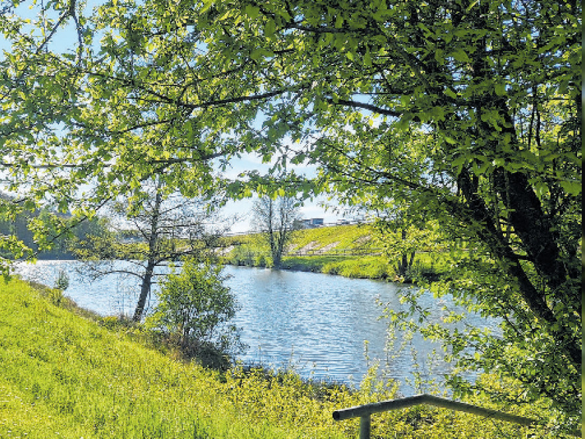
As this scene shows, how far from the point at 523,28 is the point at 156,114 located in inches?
133

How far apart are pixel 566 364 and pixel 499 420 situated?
1517mm

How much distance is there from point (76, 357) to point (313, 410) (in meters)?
4.67

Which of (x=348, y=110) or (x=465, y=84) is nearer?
(x=465, y=84)

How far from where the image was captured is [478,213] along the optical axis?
4.26 m

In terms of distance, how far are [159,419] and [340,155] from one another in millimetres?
3987

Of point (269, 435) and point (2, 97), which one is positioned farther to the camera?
point (269, 435)

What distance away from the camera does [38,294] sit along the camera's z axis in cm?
1559

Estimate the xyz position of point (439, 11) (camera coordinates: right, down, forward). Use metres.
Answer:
(1.34, -1.90, 4.68)

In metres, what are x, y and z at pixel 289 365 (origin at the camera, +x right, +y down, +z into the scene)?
(-0.08, 3.22, 11.14)

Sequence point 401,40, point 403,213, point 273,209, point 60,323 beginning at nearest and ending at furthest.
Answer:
point 401,40
point 403,213
point 60,323
point 273,209

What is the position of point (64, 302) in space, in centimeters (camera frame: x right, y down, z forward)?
(-739, 269, 1617)

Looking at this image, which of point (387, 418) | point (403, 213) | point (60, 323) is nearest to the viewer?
point (403, 213)

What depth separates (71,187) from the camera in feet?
15.7

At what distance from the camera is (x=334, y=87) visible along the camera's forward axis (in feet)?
13.2

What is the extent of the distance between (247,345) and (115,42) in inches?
376

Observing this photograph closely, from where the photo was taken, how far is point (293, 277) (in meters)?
32.0

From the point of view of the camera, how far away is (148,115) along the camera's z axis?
5640 mm

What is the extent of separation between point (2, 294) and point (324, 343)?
28.7 ft

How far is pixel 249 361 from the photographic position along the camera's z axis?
40.0ft

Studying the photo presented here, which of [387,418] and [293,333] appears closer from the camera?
[387,418]

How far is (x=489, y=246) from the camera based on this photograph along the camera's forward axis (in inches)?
162

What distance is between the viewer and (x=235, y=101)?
4.47m
